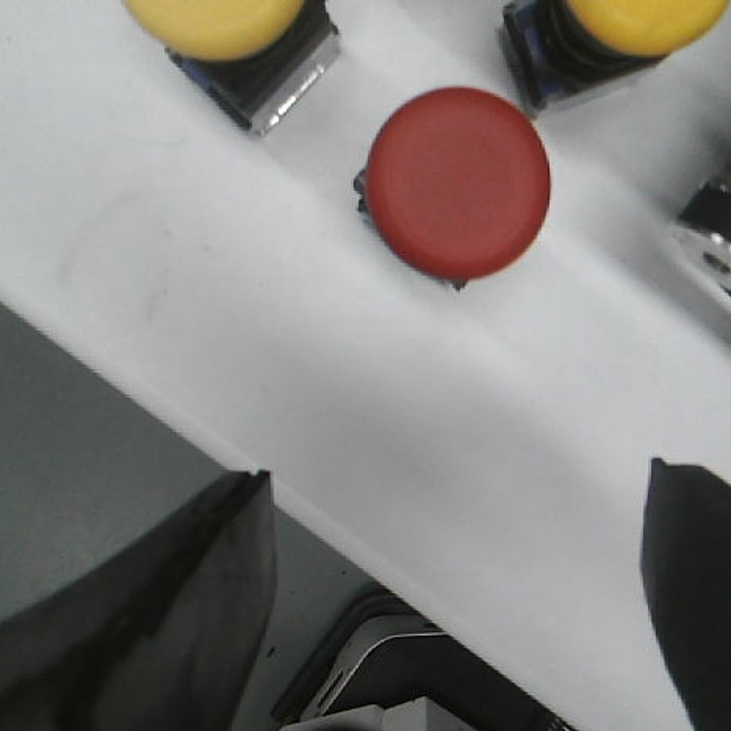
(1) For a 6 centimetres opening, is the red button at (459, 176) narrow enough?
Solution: yes
